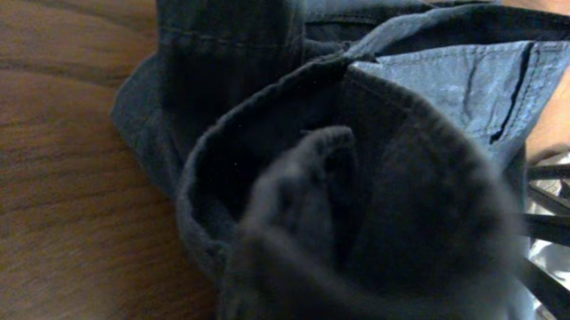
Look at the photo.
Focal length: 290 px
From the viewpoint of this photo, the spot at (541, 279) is 15.2 centimetres away.
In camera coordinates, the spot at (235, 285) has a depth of 6.3 centimetres.
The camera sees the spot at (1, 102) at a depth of 6.6 centimetres.
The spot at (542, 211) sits 21.8 centimetres from the camera.
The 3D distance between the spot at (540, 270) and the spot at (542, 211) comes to 8.6 centimetres.
